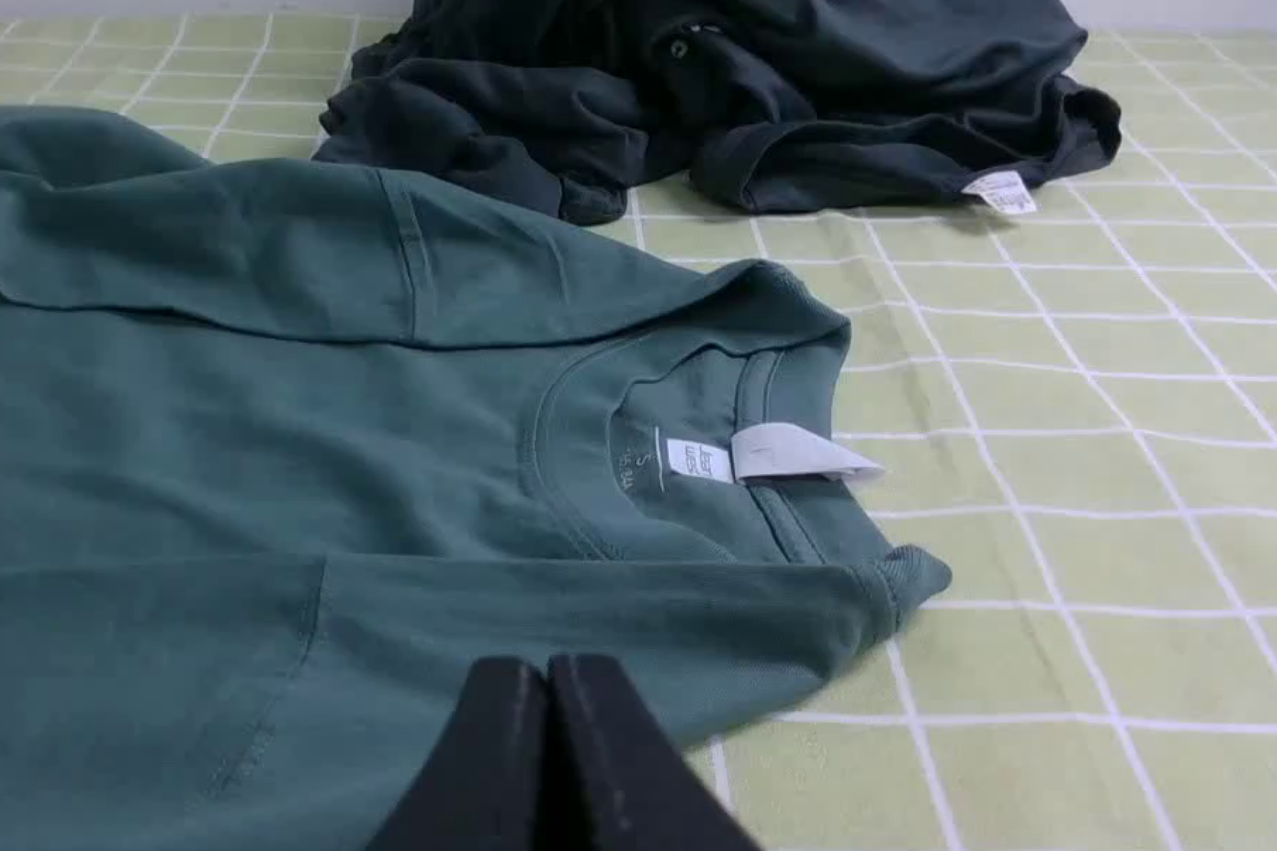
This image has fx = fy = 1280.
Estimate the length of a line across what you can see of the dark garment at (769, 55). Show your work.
Actual span ≈ 33.2 cm
Endpoints: (356, 55), (1074, 55)
Span in the image = 1074 - 356 = 718 px
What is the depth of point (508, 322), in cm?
46.3
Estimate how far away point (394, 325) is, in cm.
45.5
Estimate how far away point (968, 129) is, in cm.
55.0
